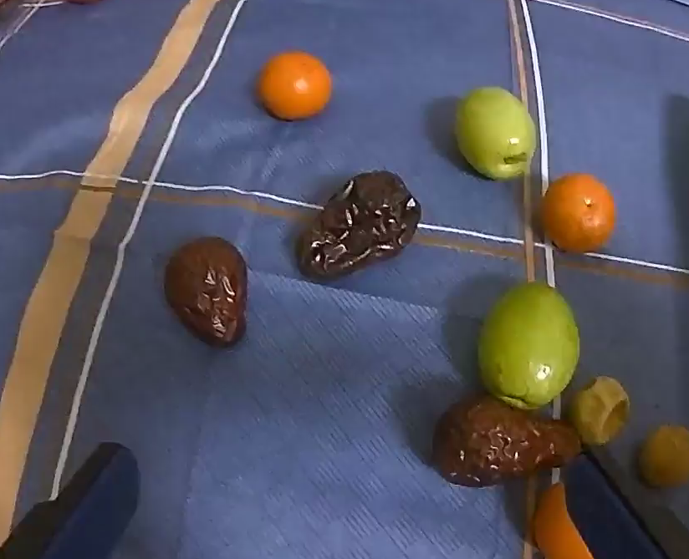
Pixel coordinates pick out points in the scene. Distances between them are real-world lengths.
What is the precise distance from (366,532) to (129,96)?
277 millimetres

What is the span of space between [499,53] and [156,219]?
0.738 feet

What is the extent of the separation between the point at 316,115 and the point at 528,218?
0.123 meters

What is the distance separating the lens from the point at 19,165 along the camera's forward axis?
0.267 metres

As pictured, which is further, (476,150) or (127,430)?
(476,150)

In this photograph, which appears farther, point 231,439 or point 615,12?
point 615,12

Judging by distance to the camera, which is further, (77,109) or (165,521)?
(77,109)

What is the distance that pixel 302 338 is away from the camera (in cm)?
20.7

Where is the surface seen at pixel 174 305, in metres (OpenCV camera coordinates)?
(-0.068, 0.010, 0.198)

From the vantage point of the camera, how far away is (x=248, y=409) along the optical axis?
0.634ft

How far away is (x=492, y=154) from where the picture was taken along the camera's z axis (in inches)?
8.75

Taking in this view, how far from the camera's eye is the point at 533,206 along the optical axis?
23.5 cm

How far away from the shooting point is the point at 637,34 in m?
0.306

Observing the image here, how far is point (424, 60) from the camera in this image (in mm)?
287

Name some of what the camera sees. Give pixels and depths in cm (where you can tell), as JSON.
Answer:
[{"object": "big green fruit", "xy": [528, 344], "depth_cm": 16.9}, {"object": "smaller green fruit", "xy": [495, 133], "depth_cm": 22.0}, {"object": "orange", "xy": [562, 532]}, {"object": "small olive-brown fruit", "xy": [668, 454], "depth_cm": 15.9}, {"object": "wrinkled dark date", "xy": [499, 442], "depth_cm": 15.6}]

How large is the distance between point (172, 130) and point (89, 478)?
0.742ft

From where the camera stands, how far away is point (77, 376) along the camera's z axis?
7.94 inches

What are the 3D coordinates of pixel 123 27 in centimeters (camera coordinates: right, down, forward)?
(-16.8, -19.4, 33.3)
